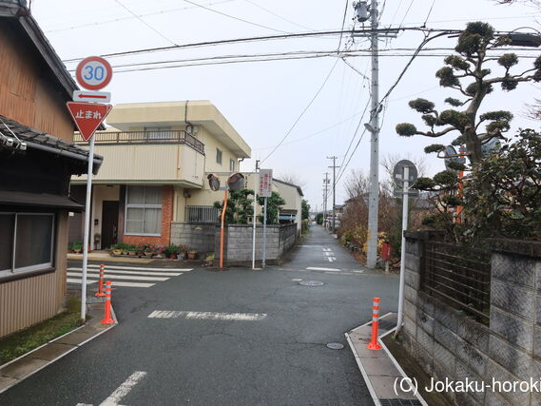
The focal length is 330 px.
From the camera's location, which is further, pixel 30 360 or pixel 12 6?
pixel 12 6

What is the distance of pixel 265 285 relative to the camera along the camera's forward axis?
1010 cm

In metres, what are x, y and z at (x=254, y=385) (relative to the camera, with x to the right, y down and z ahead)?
(-0.20, 2.28, 4.08)

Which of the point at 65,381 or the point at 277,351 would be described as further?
the point at 277,351

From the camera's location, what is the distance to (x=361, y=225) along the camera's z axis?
67.2ft

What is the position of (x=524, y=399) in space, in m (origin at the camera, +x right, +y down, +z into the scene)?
(2.03, 1.57, 2.63)

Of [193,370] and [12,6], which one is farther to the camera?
[12,6]

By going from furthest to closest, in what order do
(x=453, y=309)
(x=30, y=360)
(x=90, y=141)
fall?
(x=90, y=141) > (x=30, y=360) > (x=453, y=309)

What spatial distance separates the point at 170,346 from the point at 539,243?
4966 millimetres

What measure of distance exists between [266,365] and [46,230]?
5174 millimetres

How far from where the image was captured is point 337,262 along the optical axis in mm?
15690

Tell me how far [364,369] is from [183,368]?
2.51 meters

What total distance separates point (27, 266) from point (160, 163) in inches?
387

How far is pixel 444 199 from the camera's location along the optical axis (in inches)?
262

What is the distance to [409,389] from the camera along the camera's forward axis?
4.07 metres

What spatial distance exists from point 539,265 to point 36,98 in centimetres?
861

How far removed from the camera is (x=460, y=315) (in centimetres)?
367

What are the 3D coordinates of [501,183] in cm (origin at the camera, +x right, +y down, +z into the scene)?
(300, -26, 428)

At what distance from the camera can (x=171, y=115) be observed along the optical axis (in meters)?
17.9

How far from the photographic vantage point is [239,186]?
15.1 meters

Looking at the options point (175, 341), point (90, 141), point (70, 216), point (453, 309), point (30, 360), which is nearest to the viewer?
point (453, 309)

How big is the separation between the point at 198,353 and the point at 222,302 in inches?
117

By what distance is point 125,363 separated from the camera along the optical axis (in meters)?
4.56
